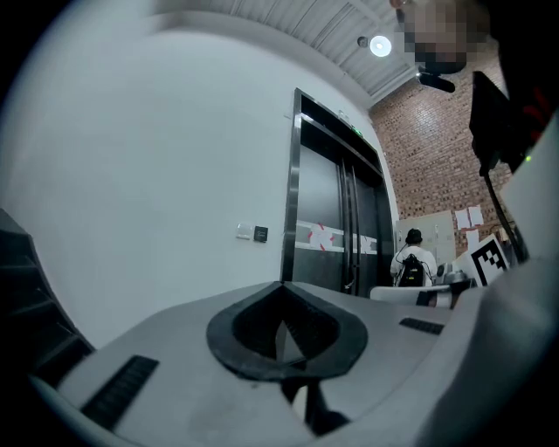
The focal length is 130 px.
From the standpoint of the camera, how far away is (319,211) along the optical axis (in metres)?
1.29

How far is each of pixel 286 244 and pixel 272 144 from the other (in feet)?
2.56

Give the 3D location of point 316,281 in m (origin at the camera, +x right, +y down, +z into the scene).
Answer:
(0.331, 0.550, 1.125)

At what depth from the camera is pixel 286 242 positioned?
821 millimetres

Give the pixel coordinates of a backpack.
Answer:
[410, 264]

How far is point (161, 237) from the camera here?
53.1 centimetres

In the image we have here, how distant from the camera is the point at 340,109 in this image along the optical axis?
1.85 metres

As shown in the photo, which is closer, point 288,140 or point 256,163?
point 256,163

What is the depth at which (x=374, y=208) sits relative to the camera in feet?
6.33

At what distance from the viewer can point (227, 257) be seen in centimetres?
67.9

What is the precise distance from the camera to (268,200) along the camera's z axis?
86.0 cm

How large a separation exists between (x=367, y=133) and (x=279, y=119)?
2.45 m

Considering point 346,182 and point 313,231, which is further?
point 346,182

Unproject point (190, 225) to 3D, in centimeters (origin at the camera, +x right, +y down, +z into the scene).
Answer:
(-47.4, 2.0, 61.8)

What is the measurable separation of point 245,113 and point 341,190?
133.8 centimetres

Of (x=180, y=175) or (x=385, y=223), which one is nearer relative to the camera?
(x=180, y=175)

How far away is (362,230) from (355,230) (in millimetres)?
214

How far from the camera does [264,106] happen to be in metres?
1.00
